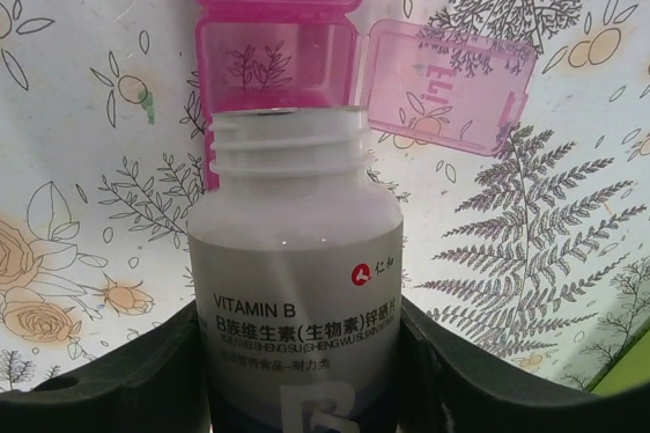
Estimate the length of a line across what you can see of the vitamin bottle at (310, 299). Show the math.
Real span ≈ 4.6 cm
Edge pixels: (197, 302), (400, 298)
Apparent span = √((400 − 197)² + (302 − 298)²) = 203 px
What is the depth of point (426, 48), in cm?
13.4
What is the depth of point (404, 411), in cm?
11.3
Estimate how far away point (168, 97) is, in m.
0.134
